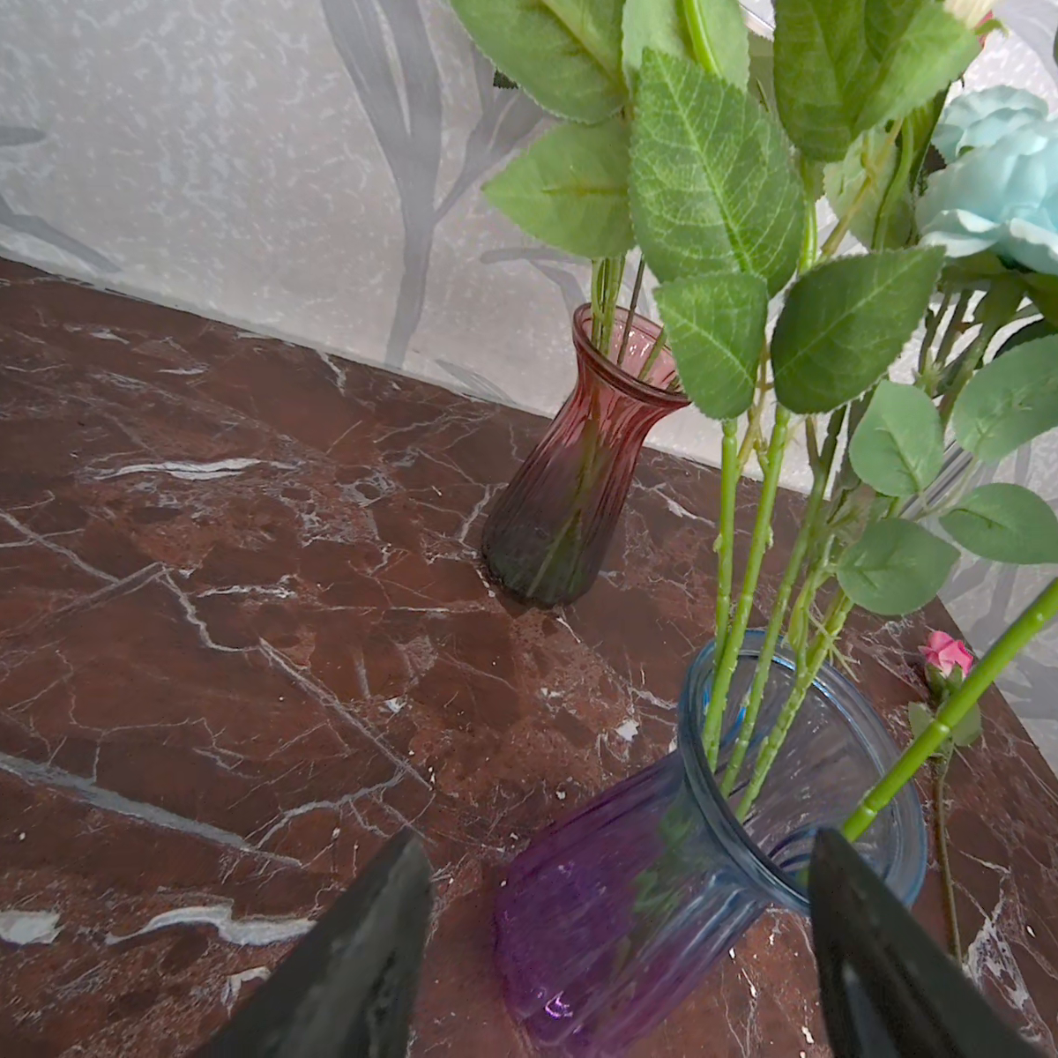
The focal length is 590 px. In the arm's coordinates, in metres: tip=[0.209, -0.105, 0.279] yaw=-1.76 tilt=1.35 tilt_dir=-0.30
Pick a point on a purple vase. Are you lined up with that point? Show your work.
Purple vase: at (639, 887)
Going straight down, the gripper lands: below the image
Gap right in the image ≈ 0.086 m
Gap up in the image ≈ 0.057 m
Image right, in the arm's axes = (cos(yaw), sin(yaw)) = (cos(-1.76), sin(-1.76)) = (-0.188, -0.982)
Image up, in the arm's axes = (-sin(yaw), cos(yaw)) = (0.982, -0.188)
Move = gap right × image right + gap up × image up = 0.086 × (-0.188, -0.982) + 0.057 × (0.982, -0.188) = (0.040, -0.095) m
Target = tip + move = (0.209, -0.105) + (0.040, -0.095) = (0.249, -0.200) m
Distance to move = √(0.040² + (-0.095)²) = 0.103 m
Lined up (within 0.02 m)? 0.103 ≥ 0.02, so no
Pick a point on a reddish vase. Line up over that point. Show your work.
Reddish vase: at (557, 512)
Going straight down, the gripper lands: below the image
Gap right in the image ≈ 0.047 m
Gap up in the image ≈ 0.306 m
Image right, in the arm's axes = (cos(yaw), sin(yaw)) = (cos(-1.76), sin(-1.76)) = (-0.188, -0.982)
Image up, in the arm's axes = (-sin(yaw), cos(yaw)) = (0.982, -0.188)
Move = gap right × image right + gap up × image up = 0.047 × (-0.188, -0.982) + 0.306 × (0.982, -0.188) = (0.292, -0.104) m
Target = tip + move = (0.209, -0.105) + (0.292, -0.104) = (0.501, -0.209) m
Distance to move = √(0.292² + (-0.104)²) = 0.310 m
Already lined up (within 0.02 m)? 0.310 ≥ 0.02, so no
